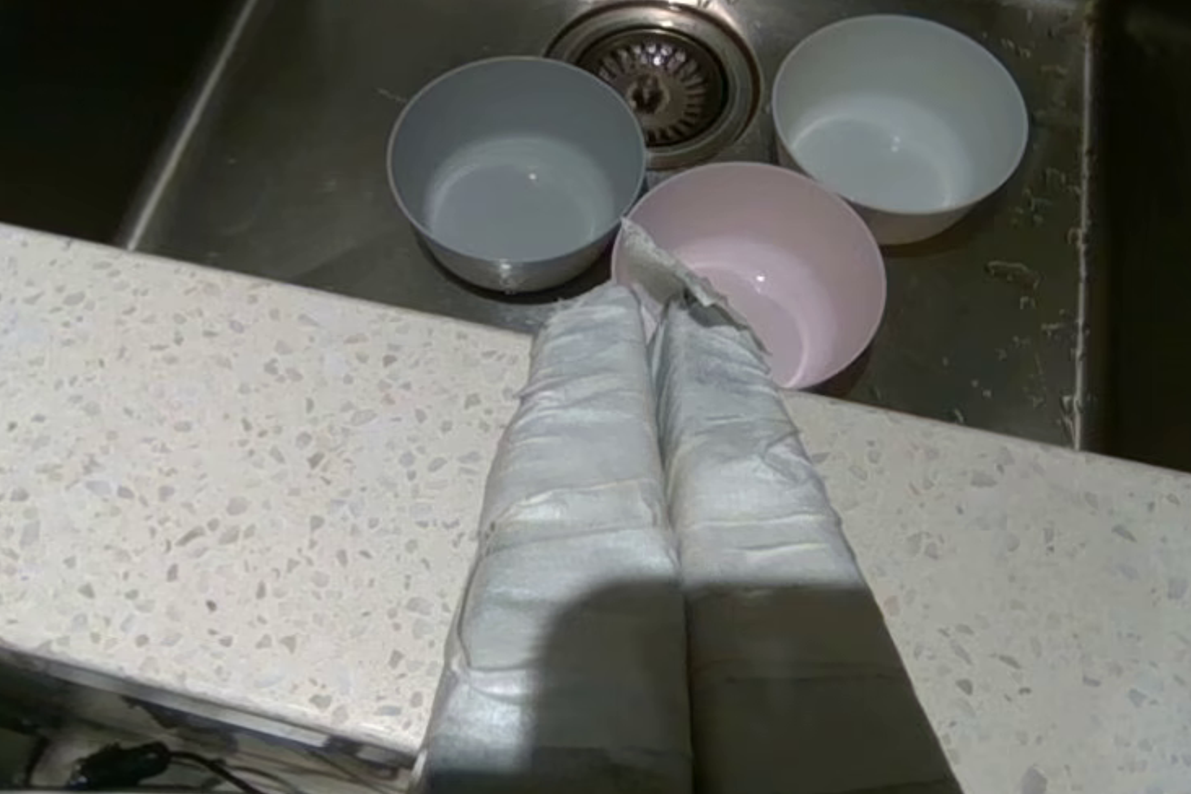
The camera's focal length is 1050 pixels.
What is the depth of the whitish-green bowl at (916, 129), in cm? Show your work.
Actual span ≈ 12.0 cm
Edges: (809, 34), (989, 194)
Apparent span = √((989 − 809)² + (194 − 34)²) = 241 px
Distance = focal length × actual span / apparent span = 1050 × 12.0 / 241 = 52.3 cm
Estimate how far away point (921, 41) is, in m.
0.531
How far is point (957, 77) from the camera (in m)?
0.528
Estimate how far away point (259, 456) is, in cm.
22.2
